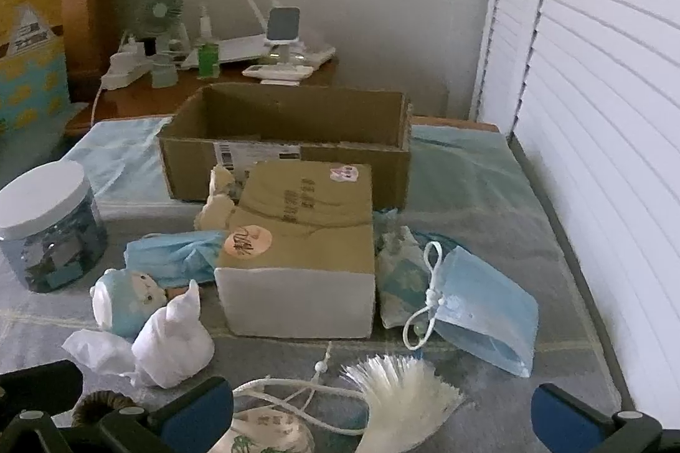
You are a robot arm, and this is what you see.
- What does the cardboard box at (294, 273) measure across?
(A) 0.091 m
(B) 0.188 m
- A
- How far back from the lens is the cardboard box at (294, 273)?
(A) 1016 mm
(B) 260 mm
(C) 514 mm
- B
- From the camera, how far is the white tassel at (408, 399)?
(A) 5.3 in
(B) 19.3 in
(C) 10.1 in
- C
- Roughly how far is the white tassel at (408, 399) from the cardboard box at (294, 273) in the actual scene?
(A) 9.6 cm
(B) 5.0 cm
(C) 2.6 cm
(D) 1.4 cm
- A
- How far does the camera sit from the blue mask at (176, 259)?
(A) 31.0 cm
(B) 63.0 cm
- A
